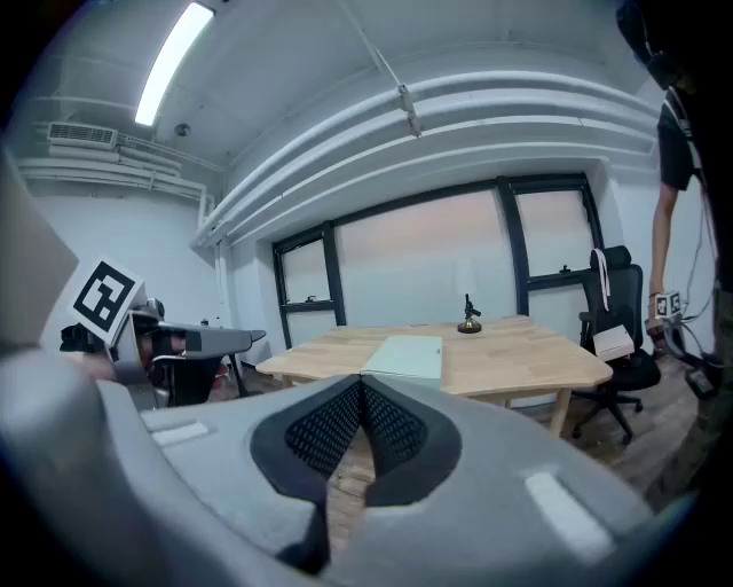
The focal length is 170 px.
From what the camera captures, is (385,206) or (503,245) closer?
(503,245)

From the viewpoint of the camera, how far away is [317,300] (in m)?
1.878

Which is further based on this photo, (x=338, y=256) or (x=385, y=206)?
(x=338, y=256)

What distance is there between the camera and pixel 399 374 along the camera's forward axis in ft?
1.498

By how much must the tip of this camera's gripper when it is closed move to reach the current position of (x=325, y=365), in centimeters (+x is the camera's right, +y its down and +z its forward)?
(-16.0, 25.7, 58.7)

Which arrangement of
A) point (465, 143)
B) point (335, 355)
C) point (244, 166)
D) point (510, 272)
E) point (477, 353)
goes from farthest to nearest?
1. point (244, 166)
2. point (510, 272)
3. point (465, 143)
4. point (335, 355)
5. point (477, 353)

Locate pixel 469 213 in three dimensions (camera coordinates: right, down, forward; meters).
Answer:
(0.840, -0.633, 1.215)

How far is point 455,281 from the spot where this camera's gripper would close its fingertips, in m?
0.850

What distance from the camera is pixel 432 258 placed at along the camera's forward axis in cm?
138.0

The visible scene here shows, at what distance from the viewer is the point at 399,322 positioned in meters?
1.557

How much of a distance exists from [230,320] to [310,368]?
2.109 metres

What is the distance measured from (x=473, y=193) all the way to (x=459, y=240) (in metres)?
0.421

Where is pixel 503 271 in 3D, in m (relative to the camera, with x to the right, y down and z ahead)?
(1.088, -0.164, 1.153)

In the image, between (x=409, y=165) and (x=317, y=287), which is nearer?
(x=409, y=165)

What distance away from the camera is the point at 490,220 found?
3.770 ft

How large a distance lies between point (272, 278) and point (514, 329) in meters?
2.373

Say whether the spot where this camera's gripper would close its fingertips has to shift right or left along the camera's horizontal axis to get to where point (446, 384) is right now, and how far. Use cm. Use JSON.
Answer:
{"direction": "right", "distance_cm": 24.3}

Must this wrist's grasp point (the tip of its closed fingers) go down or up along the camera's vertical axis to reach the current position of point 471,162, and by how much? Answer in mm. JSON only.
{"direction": "up", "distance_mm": 925}

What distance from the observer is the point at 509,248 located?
1114 millimetres

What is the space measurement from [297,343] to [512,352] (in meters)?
2.183

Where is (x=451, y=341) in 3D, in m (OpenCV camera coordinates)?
(0.404, 0.230, 0.746)

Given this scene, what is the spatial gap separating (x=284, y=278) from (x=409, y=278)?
1561mm

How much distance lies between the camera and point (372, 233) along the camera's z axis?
1.575 meters

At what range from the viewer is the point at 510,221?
41.06 inches

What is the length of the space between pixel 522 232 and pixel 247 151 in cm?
311.7

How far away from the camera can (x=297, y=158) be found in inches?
40.99

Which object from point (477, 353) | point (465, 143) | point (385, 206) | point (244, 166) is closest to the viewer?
point (477, 353)
